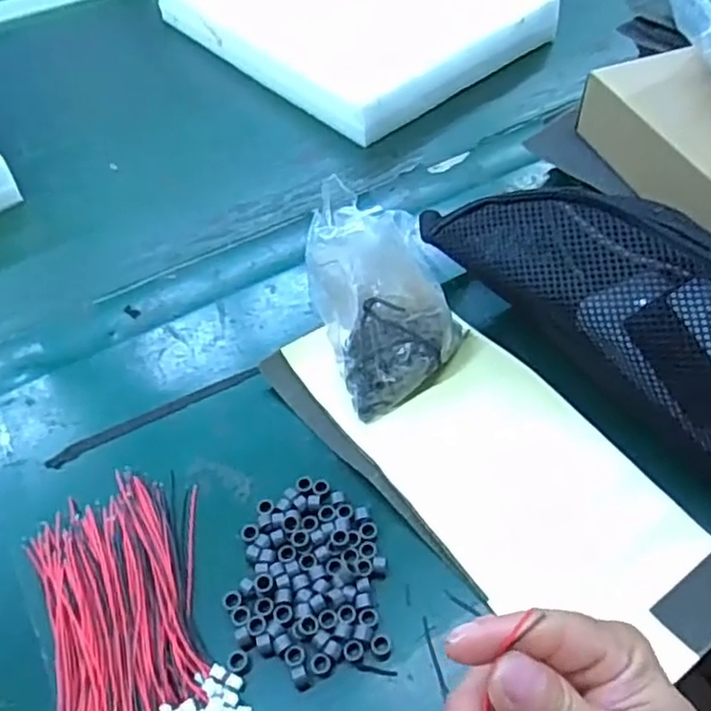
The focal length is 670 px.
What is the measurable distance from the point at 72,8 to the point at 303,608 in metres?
0.74

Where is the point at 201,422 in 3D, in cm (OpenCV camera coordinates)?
(-10.0, 4.4, 44.7)

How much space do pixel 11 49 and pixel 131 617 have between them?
0.65 m

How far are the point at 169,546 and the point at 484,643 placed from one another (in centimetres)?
22.6

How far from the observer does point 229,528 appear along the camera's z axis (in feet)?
1.30

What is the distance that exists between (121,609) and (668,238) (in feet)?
1.18

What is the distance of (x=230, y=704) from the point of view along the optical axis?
32.6 centimetres

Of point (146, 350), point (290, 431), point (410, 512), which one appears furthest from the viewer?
point (146, 350)

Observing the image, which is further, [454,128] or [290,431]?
[454,128]

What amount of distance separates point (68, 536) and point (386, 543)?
182 mm

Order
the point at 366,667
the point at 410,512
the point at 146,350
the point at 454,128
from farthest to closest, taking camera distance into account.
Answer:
the point at 454,128 → the point at 146,350 → the point at 410,512 → the point at 366,667

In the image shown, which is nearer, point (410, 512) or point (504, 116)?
point (410, 512)

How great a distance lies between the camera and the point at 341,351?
1.415ft

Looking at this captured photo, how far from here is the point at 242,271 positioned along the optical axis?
532mm

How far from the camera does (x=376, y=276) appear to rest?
1.353 feet

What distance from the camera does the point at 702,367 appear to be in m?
0.38

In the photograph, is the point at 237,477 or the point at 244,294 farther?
the point at 244,294

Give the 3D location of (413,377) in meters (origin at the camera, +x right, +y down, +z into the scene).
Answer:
(0.037, 0.015, 0.426)

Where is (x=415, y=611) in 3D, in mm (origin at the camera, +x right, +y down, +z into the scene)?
(33, 138, 357)

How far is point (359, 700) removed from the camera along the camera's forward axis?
1.092 feet

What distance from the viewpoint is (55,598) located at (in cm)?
37.0

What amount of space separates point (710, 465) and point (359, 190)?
13.67 inches

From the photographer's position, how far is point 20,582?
38.4cm
